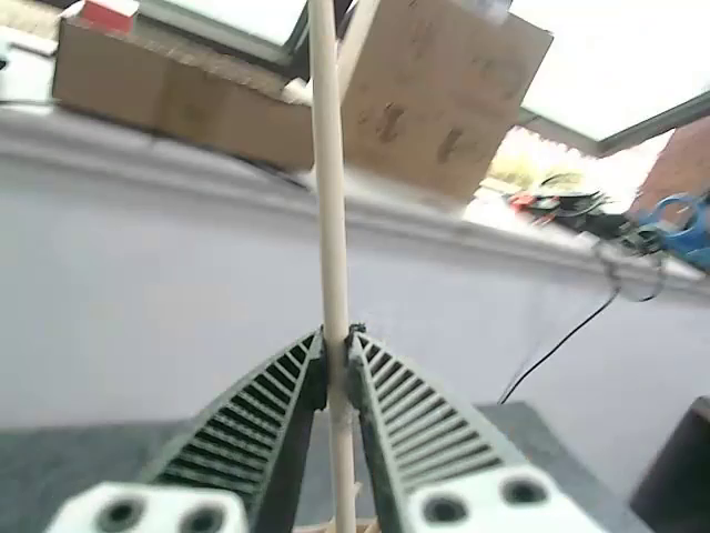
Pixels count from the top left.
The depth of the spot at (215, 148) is 0.365 m.
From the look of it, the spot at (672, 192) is 1.237 m from the camera.
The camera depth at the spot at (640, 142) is 1.197 m.
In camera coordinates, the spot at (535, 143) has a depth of 1.190 m.
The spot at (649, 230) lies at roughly 0.718 m from the camera.
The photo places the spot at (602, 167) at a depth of 1.277 m.
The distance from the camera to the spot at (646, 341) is 0.839 m.
